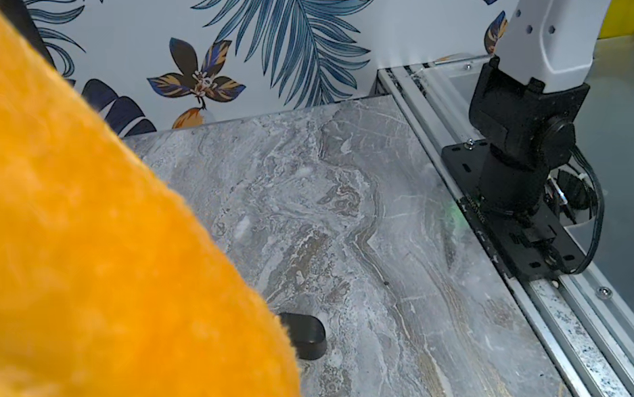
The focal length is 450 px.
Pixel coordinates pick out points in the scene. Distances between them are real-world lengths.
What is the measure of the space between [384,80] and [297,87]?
134 mm

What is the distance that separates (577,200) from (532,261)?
83 mm

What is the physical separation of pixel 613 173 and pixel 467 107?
19.7 cm

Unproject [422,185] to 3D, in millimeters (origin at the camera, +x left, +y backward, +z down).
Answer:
(-123, -546, -11)

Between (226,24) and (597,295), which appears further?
(226,24)

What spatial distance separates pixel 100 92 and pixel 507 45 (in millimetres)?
541

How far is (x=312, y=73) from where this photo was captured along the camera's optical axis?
28.55 inches

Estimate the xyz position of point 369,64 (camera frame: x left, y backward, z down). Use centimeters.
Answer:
(-7.8, -73.5, -18.8)

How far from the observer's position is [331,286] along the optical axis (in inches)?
17.47

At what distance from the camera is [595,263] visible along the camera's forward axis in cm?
45.3

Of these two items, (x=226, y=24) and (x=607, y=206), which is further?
(x=226, y=24)

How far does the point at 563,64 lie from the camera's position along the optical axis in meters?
0.40

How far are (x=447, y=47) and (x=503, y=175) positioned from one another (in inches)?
13.35

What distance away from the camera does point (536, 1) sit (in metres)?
0.39

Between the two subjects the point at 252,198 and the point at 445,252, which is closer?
the point at 445,252

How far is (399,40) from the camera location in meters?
0.72

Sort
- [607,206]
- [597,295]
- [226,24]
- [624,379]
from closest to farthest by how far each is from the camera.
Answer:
[624,379] < [597,295] < [607,206] < [226,24]

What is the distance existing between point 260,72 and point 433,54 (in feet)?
0.89

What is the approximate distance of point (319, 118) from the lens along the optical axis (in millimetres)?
651

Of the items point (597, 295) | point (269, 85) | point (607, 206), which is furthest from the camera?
point (269, 85)

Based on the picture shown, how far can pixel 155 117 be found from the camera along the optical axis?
28.03 inches

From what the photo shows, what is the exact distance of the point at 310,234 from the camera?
19.54 inches

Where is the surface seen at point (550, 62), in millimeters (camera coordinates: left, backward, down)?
(-190, -394, -101)
